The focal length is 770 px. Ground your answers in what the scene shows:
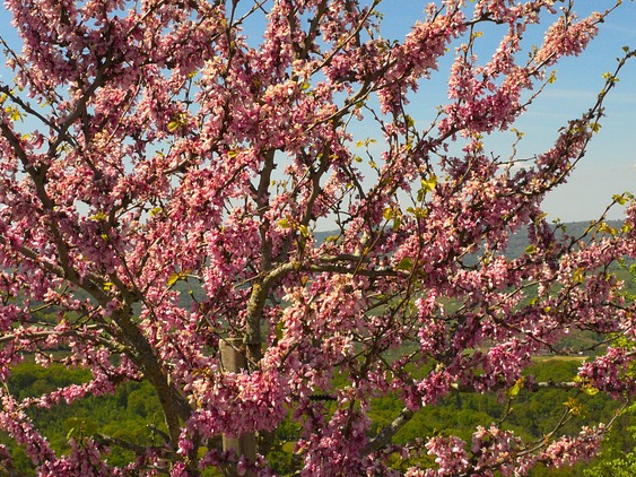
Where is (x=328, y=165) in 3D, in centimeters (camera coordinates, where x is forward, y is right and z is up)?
(559, 7, 54)

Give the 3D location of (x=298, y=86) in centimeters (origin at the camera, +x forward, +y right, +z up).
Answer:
(458, -12, 92)

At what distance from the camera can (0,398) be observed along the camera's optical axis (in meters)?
5.72

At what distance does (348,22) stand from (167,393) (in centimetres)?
302

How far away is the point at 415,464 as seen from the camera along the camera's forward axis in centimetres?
521

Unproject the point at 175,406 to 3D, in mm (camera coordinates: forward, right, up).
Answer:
(5312, -986, -1146)

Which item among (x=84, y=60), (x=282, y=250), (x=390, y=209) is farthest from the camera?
(x=282, y=250)

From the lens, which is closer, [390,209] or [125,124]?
[390,209]

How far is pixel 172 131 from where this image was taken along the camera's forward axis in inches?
220

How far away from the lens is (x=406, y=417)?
5.44m

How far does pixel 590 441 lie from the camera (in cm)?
540

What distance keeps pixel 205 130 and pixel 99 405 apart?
1861cm

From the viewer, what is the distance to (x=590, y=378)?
5239 millimetres

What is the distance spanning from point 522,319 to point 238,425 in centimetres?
220

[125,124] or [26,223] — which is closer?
[26,223]

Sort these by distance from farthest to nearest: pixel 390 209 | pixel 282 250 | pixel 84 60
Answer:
pixel 282 250
pixel 84 60
pixel 390 209

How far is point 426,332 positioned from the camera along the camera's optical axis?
5158 mm

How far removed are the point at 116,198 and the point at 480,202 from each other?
7.13ft

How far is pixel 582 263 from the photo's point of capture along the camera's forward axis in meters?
5.52

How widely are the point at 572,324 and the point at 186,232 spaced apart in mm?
2675

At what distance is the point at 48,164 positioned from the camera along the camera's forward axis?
4.49 metres

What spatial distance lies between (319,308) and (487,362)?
154cm

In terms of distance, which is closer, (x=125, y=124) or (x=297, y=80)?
(x=297, y=80)
